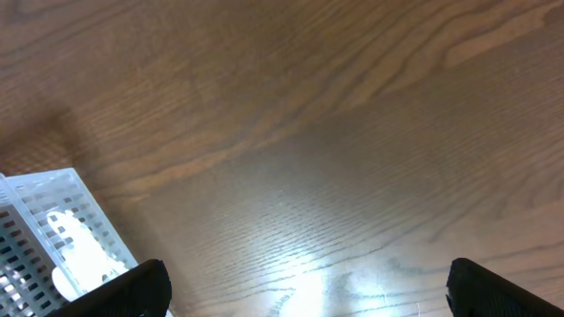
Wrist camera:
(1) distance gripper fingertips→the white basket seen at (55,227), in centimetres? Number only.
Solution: 33.6
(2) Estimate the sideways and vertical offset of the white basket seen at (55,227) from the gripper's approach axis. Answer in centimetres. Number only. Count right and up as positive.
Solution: (-25.4, -11.3)
